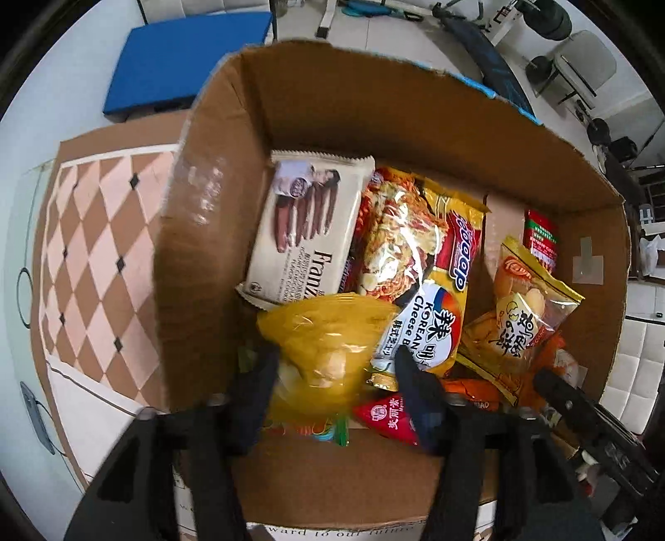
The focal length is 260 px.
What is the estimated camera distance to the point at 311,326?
124mm

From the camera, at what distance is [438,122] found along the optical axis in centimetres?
12.9

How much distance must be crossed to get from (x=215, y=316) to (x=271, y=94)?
0.455ft

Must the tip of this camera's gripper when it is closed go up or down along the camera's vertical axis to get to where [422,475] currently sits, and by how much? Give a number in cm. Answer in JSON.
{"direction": "down", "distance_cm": 10.0}

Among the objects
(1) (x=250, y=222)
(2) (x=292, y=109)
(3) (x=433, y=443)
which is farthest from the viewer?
(1) (x=250, y=222)

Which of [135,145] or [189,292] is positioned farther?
[135,145]

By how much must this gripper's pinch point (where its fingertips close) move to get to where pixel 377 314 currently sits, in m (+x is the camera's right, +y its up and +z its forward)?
(0.023, 0.018, 0.001)

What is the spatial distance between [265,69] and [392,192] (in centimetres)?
11.3

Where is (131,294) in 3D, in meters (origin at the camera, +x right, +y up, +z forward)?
(-0.187, -0.010, 0.180)

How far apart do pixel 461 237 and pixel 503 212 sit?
0.283 ft

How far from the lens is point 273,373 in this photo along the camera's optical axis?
95mm

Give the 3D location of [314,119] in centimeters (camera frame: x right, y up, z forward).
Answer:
(-1.3, 11.0, 14.7)

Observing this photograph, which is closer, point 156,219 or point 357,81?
point 357,81

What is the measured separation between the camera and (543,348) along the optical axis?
131 millimetres

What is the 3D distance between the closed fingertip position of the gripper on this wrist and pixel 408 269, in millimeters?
70

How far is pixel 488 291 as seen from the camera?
0.649 ft

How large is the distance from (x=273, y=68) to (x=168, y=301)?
0.414ft

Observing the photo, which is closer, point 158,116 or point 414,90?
point 414,90

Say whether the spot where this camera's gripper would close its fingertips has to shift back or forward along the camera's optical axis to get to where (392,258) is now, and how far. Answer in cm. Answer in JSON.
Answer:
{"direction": "forward", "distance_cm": 2.6}

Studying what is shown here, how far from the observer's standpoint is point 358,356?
0.402ft

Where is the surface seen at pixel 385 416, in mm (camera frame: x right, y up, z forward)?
(35, -92, 156)

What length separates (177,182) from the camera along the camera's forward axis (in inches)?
3.34

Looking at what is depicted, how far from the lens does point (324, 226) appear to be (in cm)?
15.2

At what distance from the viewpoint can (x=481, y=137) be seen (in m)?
0.130

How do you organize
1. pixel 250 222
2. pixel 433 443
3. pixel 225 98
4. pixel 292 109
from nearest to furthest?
pixel 433 443, pixel 225 98, pixel 292 109, pixel 250 222

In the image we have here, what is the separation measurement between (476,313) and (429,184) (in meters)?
0.116

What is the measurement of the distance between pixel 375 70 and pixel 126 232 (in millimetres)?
240
